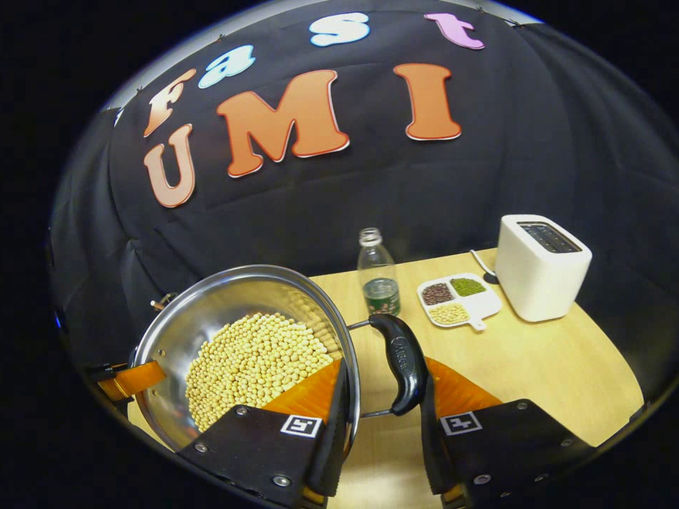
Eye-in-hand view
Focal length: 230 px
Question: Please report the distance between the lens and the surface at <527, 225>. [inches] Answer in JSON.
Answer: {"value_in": 13.6}

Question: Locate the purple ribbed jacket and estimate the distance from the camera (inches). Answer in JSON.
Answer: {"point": null, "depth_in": null}

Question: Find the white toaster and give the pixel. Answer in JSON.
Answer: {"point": [542, 265]}

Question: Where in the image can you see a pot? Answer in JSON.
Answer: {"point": [221, 297]}

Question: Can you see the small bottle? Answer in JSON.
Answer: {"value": true}

